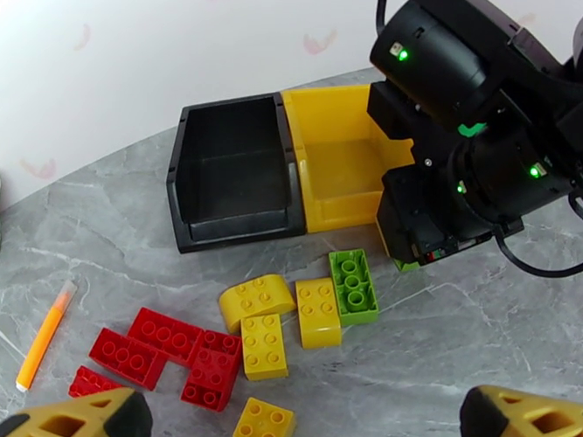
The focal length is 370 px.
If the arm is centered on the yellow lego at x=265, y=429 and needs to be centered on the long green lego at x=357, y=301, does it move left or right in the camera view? right
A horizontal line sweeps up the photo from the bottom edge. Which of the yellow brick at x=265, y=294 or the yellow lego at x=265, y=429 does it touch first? the yellow lego
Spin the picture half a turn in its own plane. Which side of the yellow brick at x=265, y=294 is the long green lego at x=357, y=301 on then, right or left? left
